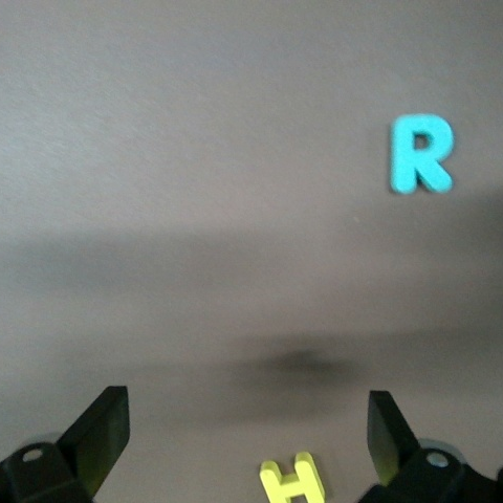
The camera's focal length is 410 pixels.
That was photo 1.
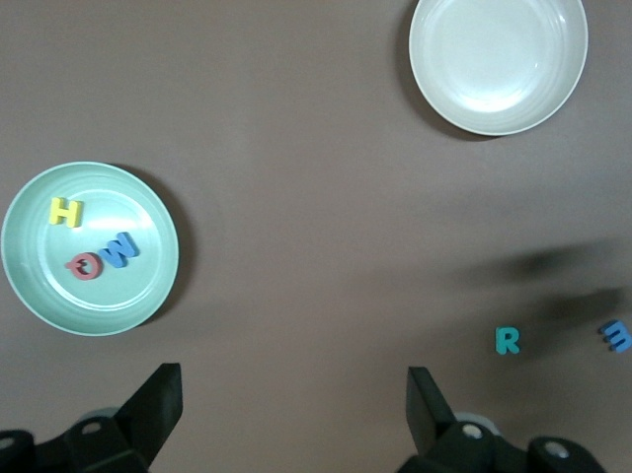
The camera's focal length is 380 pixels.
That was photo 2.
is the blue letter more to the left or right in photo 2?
right
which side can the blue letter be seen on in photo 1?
right
